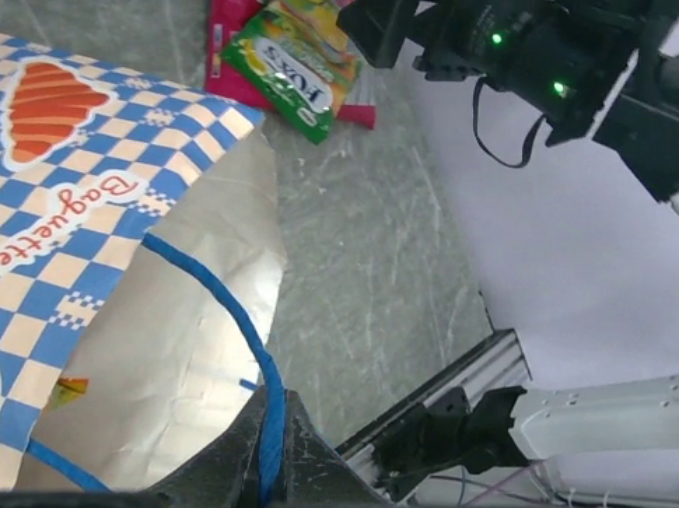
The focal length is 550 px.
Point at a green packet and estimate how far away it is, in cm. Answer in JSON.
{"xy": [280, 51], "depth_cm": 57.7}
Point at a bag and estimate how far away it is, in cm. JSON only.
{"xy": [18, 163], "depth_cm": 20.4}
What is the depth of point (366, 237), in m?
0.70
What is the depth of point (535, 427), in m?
0.55
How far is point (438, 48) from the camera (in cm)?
39.8
